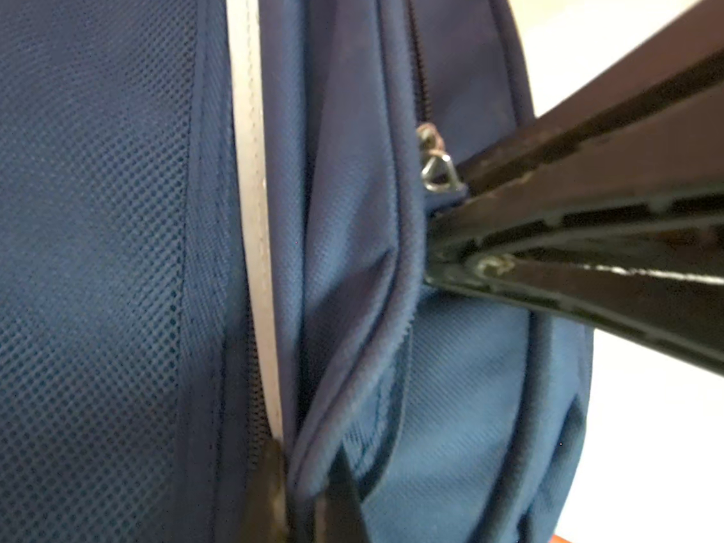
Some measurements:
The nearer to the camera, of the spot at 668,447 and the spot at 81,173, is the spot at 81,173.
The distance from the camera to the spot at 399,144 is 8.9 cm.
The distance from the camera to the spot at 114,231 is 8.9 cm.
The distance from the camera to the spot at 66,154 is 8.8 cm.
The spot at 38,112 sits 8.8 cm from the camera.
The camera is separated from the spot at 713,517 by 30.6 cm.
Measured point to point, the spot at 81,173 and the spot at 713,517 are 37.1 cm apart.
